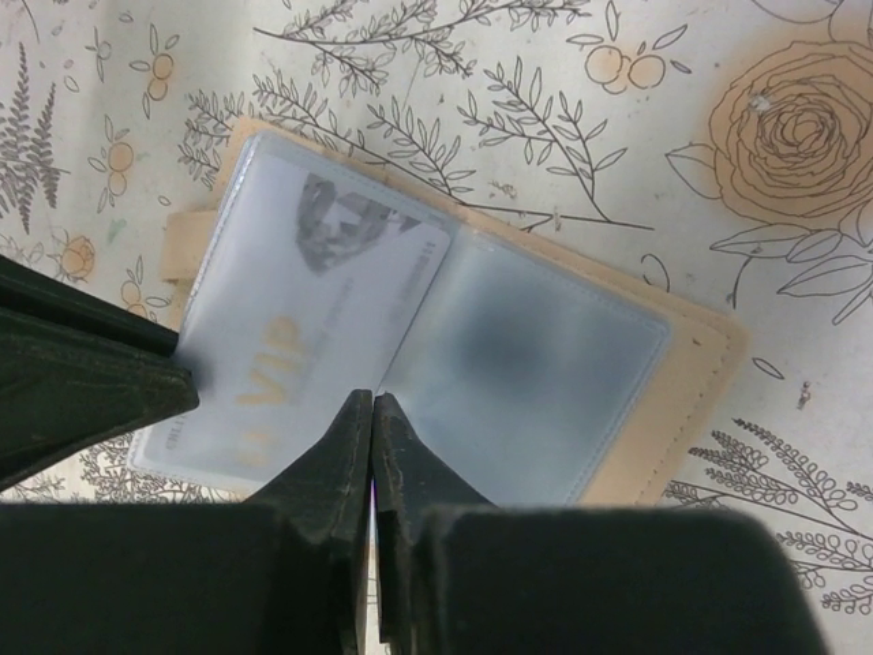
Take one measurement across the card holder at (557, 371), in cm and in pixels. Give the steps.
Actual span ≈ 12.7 cm
Edge pixels: (192, 293), (685, 447)
Span in the image = sqrt((685 - 192)^2 + (447 - 293)^2) = 516 px
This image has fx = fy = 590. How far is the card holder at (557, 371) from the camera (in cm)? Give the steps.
Distance from the camera = focal length * actual span / span in the image = 590 * 12.7 / 516 = 14.5 cm
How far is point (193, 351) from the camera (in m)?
0.15
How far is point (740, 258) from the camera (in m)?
0.14
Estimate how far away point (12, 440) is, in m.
0.13
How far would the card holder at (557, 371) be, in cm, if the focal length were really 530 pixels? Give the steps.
Distance from the camera = focal length * actual span / span in the image = 530 * 12.7 / 516 = 13.0 cm
